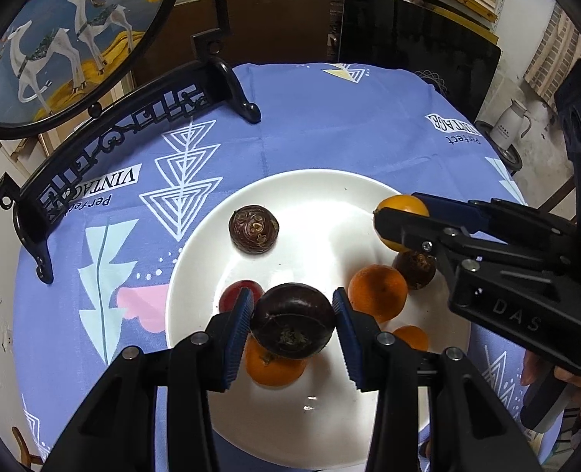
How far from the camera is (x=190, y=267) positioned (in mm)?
174

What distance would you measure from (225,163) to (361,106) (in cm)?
23.5

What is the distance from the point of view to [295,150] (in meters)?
0.276

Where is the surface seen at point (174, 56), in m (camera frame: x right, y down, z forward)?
(-0.466, -0.716, 0.653)

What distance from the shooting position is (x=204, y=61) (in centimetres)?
23.9

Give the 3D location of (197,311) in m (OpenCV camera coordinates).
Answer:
(-0.074, 0.060, 0.170)

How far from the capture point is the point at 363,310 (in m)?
0.160

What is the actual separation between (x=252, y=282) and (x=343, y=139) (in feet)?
0.732

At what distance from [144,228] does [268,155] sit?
167 millimetres

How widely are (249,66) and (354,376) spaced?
50.9 centimetres

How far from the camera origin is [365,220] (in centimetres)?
22.1

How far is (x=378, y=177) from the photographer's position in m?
0.259

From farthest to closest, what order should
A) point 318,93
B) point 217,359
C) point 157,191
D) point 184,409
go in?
point 318,93 → point 157,191 → point 217,359 → point 184,409

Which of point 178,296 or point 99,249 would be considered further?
point 99,249

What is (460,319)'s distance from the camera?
16.3 cm

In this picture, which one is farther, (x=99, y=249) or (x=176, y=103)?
(x=176, y=103)

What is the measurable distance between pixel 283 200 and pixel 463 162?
0.286m

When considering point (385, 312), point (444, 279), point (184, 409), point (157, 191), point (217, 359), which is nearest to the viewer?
point (184, 409)

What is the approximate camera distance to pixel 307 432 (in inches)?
5.32

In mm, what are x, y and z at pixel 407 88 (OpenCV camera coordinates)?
(240, -303, 370)

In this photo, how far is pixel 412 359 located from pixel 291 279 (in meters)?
0.141

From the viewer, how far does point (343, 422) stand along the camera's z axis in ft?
0.464

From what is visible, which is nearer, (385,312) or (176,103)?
(385,312)
